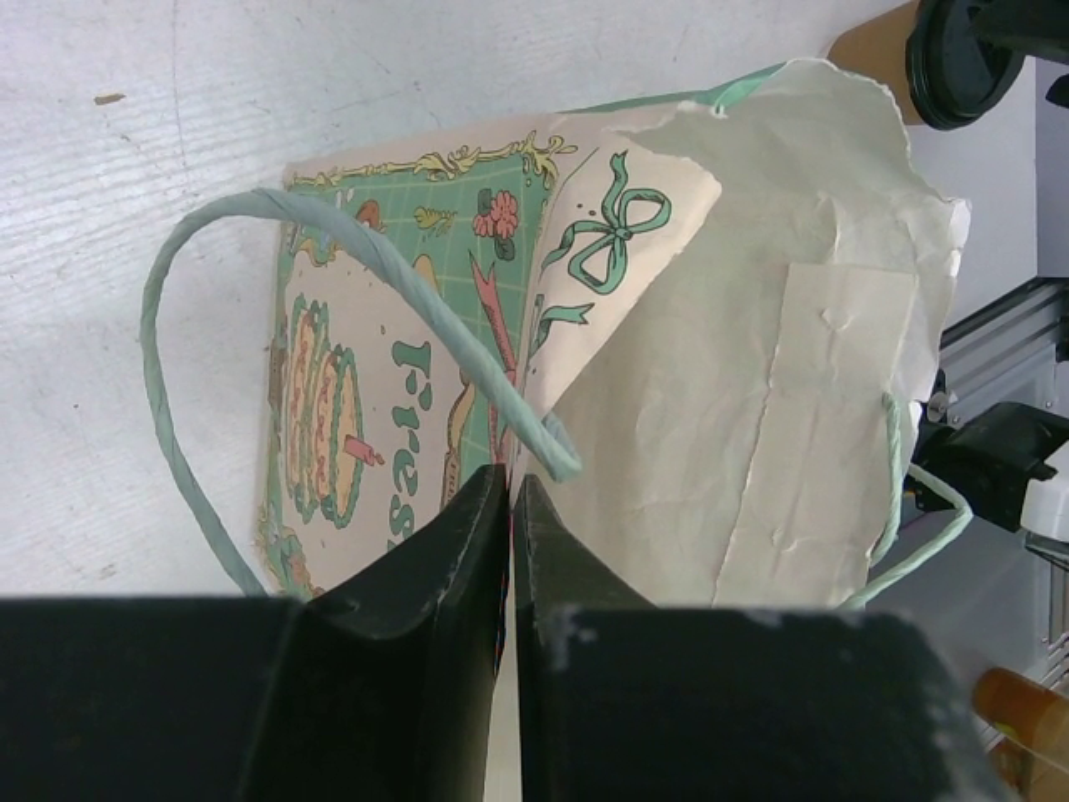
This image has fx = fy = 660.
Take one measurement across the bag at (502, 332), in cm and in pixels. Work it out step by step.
Physical span: about 34.4 cm
Edges: (142, 332), (939, 332)
Span in the image = 939 - 142 = 797 px
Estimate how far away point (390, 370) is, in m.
0.203
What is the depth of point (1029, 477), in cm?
44.1
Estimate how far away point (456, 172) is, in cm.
18.2
